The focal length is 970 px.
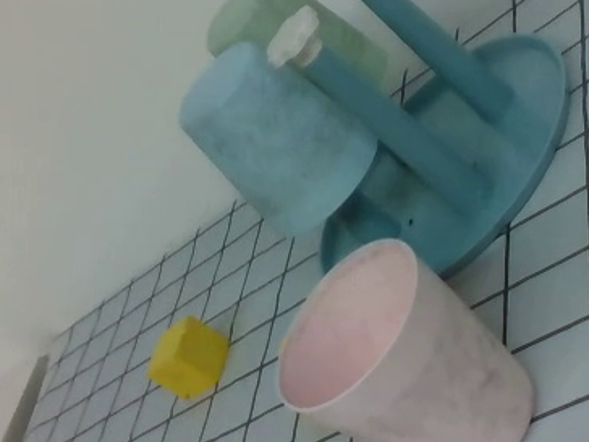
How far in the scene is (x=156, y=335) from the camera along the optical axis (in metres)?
0.791

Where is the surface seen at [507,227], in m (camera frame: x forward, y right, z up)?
(0.501, 0.110, -0.003)

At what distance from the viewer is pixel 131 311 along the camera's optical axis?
87.0cm

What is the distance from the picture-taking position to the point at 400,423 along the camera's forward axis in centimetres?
37.9

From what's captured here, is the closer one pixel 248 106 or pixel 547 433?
pixel 547 433

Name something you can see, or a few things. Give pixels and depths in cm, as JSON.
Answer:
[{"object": "teal stand", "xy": [504, 157], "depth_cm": 53.9}, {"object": "mint green cup", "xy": [269, 10], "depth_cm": 54.9}]

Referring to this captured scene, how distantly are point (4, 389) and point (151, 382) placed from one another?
359mm

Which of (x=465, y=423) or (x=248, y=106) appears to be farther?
(x=248, y=106)

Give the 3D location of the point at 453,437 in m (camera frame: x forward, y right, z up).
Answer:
(0.388, 0.064, -0.087)

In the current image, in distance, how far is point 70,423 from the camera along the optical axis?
0.825 m

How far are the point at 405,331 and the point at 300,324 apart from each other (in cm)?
7.6

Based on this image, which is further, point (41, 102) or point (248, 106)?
point (41, 102)

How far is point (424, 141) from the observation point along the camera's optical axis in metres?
0.514

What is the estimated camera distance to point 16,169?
85.9 cm

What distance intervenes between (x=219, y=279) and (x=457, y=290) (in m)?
0.291

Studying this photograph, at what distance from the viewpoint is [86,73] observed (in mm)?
776

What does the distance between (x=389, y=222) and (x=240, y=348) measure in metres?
0.146

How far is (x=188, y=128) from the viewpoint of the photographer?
50.7 cm
